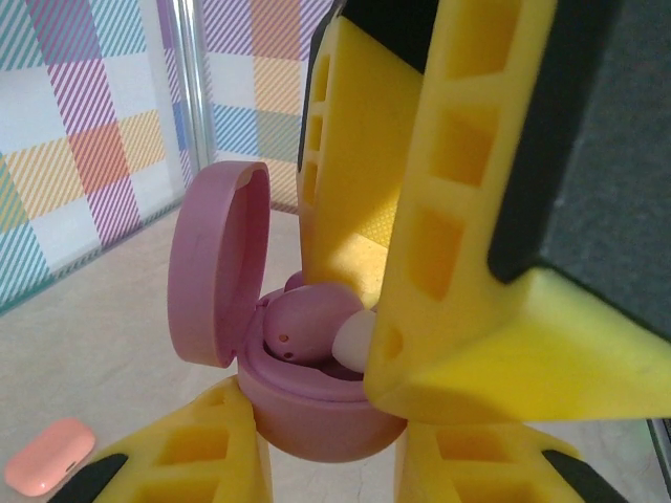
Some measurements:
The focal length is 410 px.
How far is the lid at x=215, y=272 from me, looking through this camera (mm)? Use a full sentence. -> The lid at x=215, y=272 is at a depth of 64 mm.
Answer this for the image: the purple charging case at x=315, y=419 closer to the camera than the spot at pixel x=532, y=99? (yes/no) -> no
Find the distance between the purple charging case at x=315, y=419 and the lid at x=215, y=272. (in mm) Use a full sentence. -> A string stretched from the purple charging case at x=315, y=419 to the lid at x=215, y=272 would measure 31 mm.
does the spot at pixel x=198, y=205 sit further than 40 mm away from the lens
(yes/no) -> yes
What depth would a depth sensor at the camera report for the spot at pixel x=117, y=385 (mm)? Use a full sentence. -> The spot at pixel x=117, y=385 has a depth from the camera of 414 mm.
